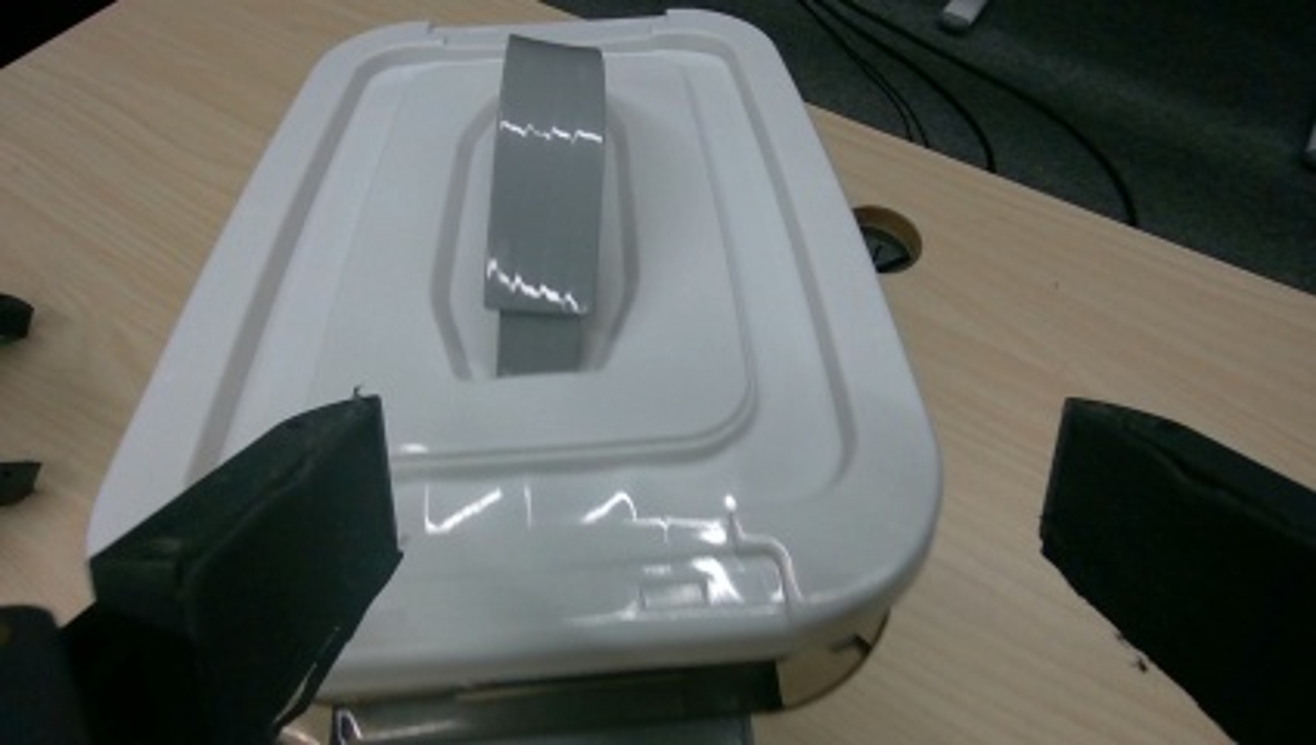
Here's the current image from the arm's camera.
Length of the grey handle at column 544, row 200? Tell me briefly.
0.095 meters end to end.
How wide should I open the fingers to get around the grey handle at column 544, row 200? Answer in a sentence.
It measures about 0.028 meters.
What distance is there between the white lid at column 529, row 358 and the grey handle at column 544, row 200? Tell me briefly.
Approximately 0.042 meters.
